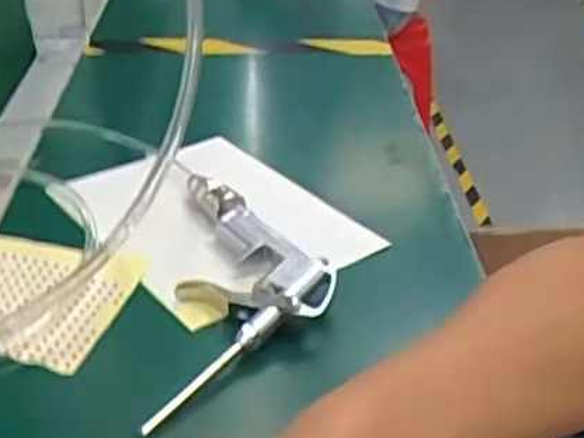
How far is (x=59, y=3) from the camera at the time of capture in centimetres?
76.7

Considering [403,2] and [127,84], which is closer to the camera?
[127,84]

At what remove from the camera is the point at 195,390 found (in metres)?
0.375

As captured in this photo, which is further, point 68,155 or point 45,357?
point 68,155

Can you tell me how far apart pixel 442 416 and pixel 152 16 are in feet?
3.288

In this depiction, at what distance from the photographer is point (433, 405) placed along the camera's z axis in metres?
0.283

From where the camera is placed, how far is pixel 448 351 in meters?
0.313

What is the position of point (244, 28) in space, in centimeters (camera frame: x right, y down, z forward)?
(-7.9, -31.2, 136.1)

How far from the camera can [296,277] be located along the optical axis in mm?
432

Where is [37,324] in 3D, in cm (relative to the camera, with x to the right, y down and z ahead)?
(-13.5, 5.6, 41.5)

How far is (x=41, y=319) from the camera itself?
419mm

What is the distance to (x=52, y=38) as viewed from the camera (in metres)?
0.771

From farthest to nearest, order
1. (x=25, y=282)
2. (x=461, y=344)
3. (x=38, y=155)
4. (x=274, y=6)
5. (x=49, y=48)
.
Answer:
(x=274, y=6), (x=49, y=48), (x=38, y=155), (x=25, y=282), (x=461, y=344)

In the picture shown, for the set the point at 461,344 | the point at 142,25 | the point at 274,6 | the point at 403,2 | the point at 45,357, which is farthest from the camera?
the point at 403,2

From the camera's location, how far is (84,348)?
40.7cm

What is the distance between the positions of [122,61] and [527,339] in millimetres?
578

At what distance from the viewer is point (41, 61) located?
782 millimetres

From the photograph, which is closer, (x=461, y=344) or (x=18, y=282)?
(x=461, y=344)

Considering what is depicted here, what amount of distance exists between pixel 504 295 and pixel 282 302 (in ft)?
0.377

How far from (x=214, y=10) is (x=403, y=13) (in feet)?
2.420

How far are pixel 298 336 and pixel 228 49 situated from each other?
1.537 ft

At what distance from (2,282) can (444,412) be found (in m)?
0.283

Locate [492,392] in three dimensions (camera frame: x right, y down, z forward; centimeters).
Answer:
(7.7, 6.7, 31.0)
